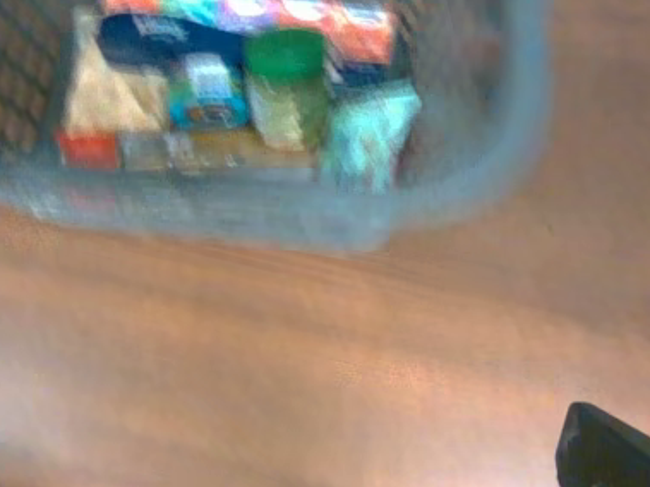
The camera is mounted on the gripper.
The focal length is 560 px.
Point (409, 47) is how far from the camera, in cm? -> 51.0 cm.
Point (0, 227) is how far from the camera, in cm? -> 54.3 cm.
Point (16, 266) is how far from the camera, in cm? -> 53.3 cm.
Point (438, 278) is how far from the camera, in cm? -> 52.5 cm.
Point (251, 131) is how far from the camera, in cm? -> 49.3 cm.
Point (119, 288) is how far from the camera, in cm? -> 52.6 cm.
Let me know the depth of point (163, 336). Report lengths in cm. -> 51.5 cm.
